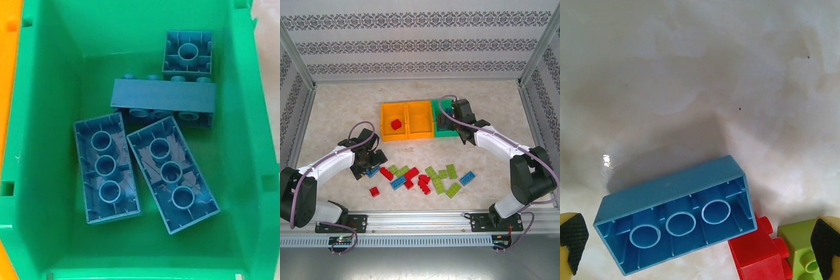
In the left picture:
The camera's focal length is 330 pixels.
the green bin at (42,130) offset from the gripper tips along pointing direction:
0.087 metres
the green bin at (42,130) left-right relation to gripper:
left
